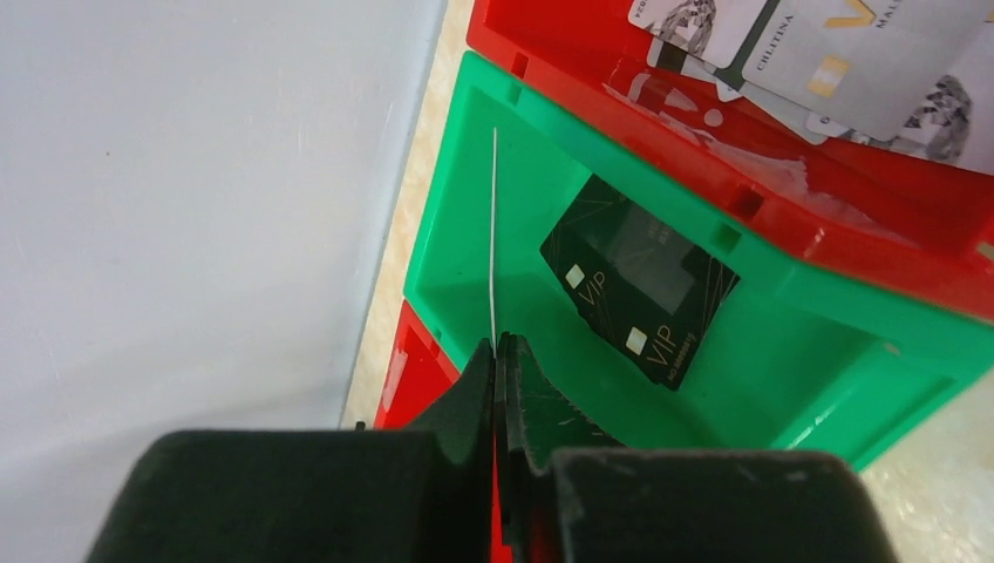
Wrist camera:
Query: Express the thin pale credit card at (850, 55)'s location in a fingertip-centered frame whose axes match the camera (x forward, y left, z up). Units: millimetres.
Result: (5, -106, 89)
